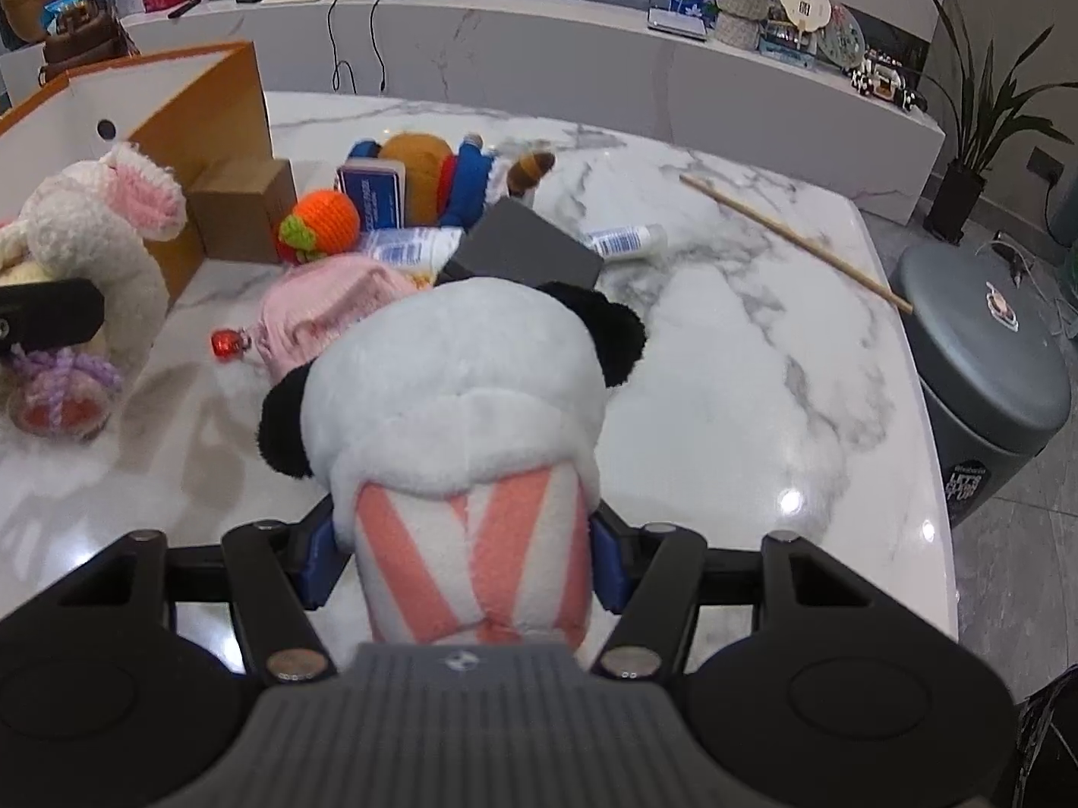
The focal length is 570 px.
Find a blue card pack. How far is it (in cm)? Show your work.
Position in the image: (371, 183)
Opposite edges: (346, 195), (404, 195)
Span in the image = 404 - 346 = 58 px
Actual span ~ 3.6 cm
Distance from the camera = focal length * actual span / span in the image = 570 * 3.6 / 58 = 35.4 cm
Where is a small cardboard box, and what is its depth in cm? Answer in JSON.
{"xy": [241, 201], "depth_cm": 32.3}
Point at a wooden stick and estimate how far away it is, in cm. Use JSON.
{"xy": [780, 228], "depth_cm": 39.6}
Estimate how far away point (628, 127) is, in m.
1.292
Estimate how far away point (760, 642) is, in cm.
5.6
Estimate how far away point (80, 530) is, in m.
0.231
